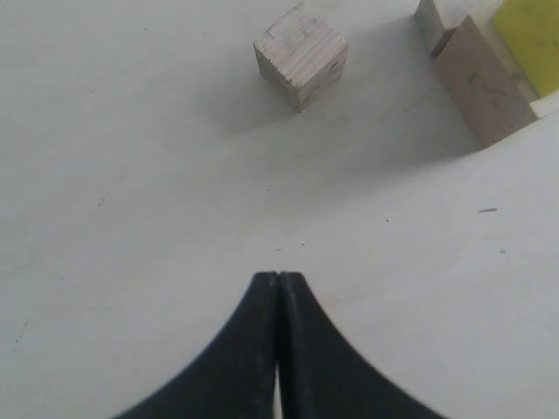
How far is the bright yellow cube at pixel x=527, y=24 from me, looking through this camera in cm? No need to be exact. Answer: 25 cm
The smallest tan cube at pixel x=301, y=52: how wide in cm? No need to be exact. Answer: 6 cm
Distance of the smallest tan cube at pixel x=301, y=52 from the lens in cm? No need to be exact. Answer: 31 cm
